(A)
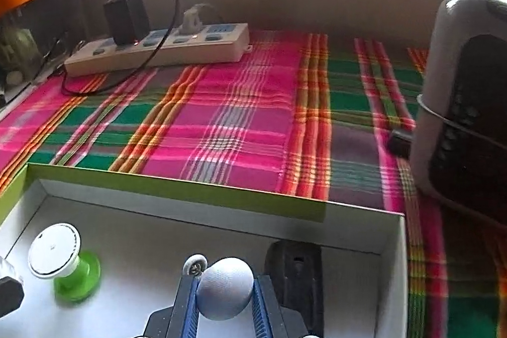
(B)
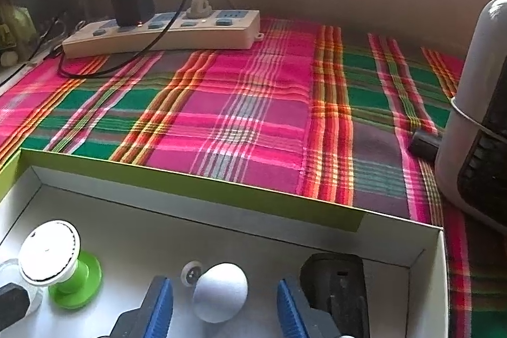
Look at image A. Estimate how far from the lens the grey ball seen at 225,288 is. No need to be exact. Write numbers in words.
One hundred eight millimetres
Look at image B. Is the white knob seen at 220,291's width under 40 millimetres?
Yep
